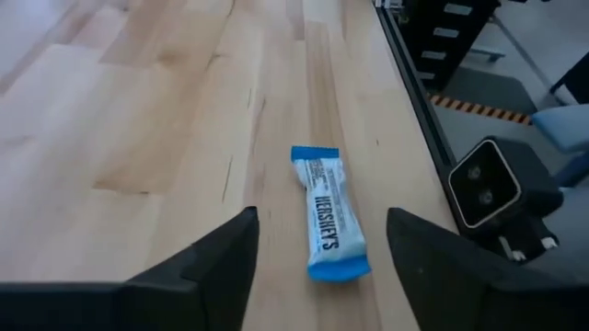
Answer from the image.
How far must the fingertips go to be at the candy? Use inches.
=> 2 inches
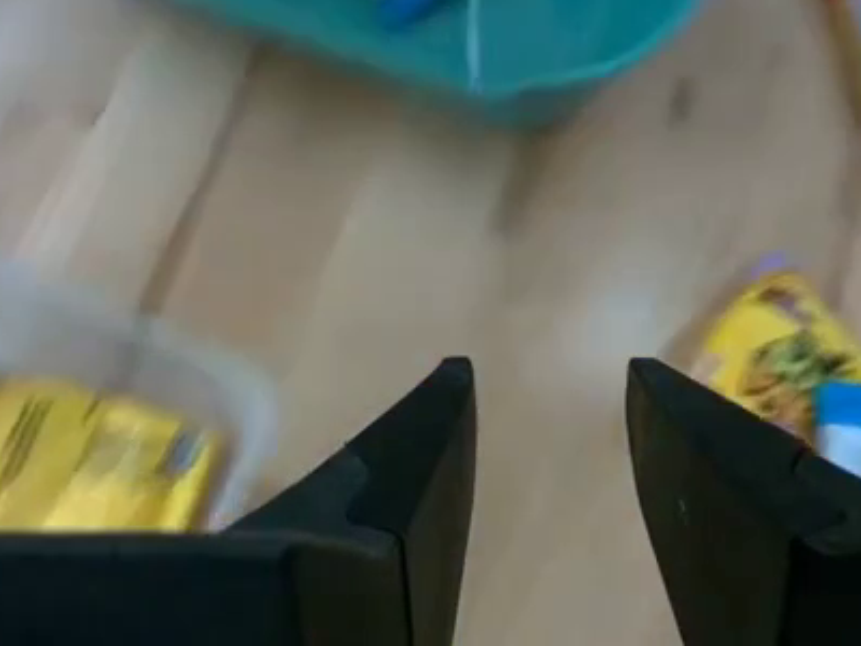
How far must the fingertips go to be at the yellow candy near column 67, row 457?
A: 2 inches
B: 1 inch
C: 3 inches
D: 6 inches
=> D: 6 inches
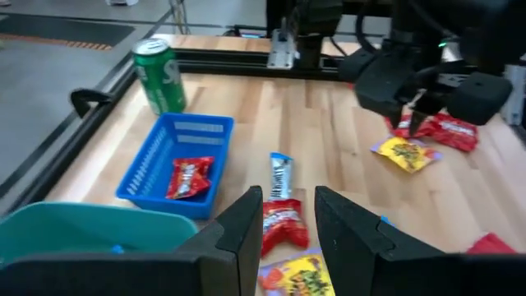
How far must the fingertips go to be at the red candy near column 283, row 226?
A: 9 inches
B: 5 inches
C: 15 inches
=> A: 9 inches
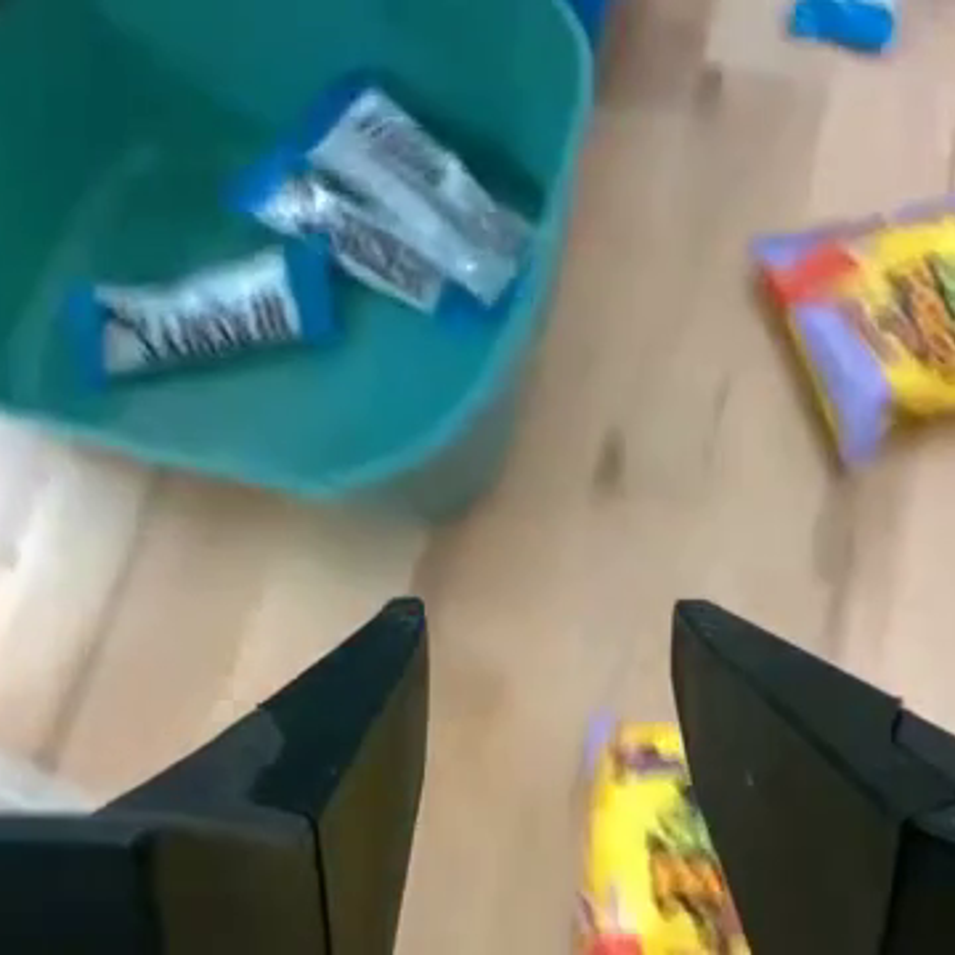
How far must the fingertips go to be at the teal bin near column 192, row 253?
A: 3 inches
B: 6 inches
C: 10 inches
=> C: 10 inches
